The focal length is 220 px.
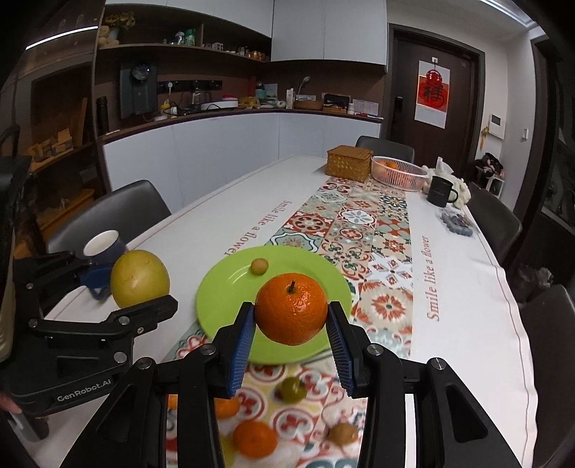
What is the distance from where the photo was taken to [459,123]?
4.772 ft

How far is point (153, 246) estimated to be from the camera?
0.421m

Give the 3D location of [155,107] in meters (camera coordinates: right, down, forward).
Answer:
(-0.860, -0.887, 0.995)

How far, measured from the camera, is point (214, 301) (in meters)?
0.296

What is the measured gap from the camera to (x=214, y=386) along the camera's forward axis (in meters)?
0.059

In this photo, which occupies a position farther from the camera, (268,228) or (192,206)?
(192,206)

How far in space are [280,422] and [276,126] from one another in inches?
79.68

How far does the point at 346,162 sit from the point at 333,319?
786 mm

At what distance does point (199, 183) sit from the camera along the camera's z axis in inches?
47.41

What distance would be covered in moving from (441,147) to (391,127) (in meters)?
0.555

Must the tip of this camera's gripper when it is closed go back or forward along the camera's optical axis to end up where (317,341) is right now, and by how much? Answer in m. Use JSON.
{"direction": "forward", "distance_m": 0.118}

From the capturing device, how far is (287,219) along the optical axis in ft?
1.726

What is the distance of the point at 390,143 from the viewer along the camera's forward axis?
1.124 meters

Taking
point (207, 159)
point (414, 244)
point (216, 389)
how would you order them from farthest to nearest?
point (207, 159), point (414, 244), point (216, 389)

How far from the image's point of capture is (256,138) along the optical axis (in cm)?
156.5

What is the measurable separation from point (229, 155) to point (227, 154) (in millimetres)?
17

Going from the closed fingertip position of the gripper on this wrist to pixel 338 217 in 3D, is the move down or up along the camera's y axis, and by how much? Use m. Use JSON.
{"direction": "up", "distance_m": 0.113}

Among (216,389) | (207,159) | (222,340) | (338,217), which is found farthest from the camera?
(207,159)

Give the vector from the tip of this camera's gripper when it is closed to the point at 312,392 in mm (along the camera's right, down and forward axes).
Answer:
(23, 125, 80)

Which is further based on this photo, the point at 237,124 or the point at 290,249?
the point at 237,124

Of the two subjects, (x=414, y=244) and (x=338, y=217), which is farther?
(x=338, y=217)

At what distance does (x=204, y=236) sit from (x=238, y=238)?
0.079 meters

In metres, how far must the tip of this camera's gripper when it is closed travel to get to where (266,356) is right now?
0.135

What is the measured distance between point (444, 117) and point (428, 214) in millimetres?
1830

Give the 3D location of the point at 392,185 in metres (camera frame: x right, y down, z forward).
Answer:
(0.393, -0.239, 0.771)

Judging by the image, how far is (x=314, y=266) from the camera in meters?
0.363

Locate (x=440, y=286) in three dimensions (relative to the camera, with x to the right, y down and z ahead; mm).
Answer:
(285, 73, 350)
